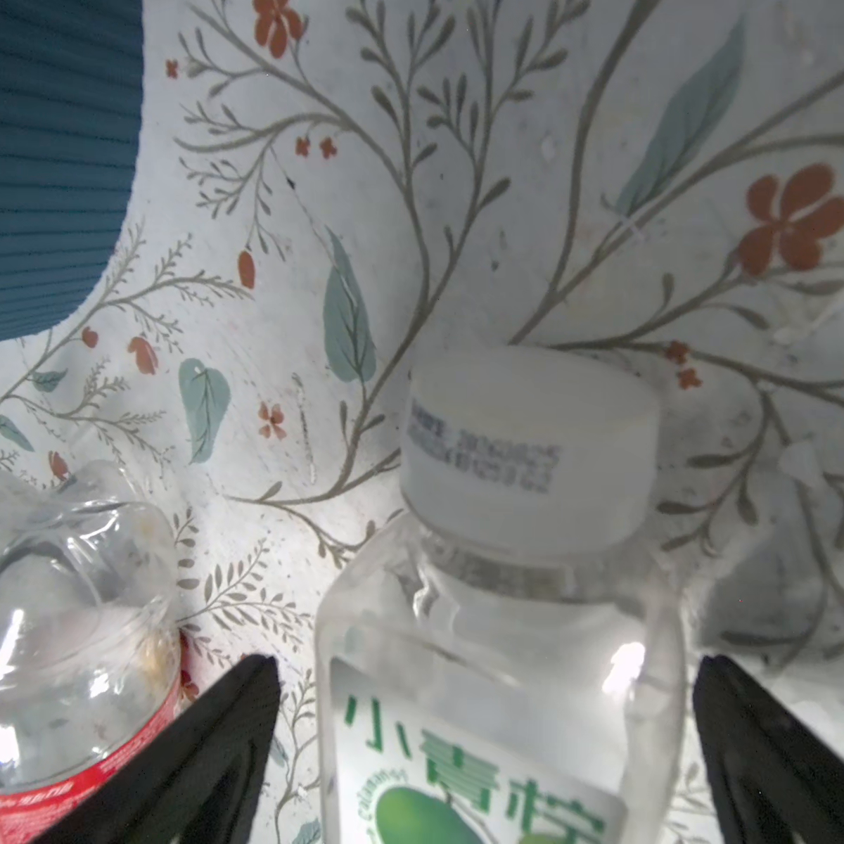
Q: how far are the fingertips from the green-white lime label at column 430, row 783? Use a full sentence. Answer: Measured at the fingertips, my distance to the green-white lime label at column 430, row 783 is 2 cm.
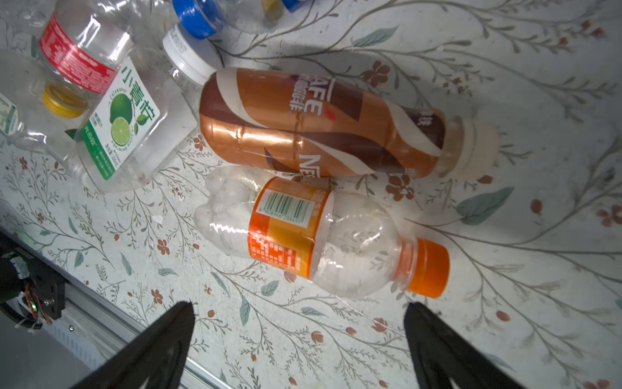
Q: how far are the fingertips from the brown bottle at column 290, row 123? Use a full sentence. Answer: Measured at the fingertips, my distance to the brown bottle at column 290, row 123 is 9 cm.
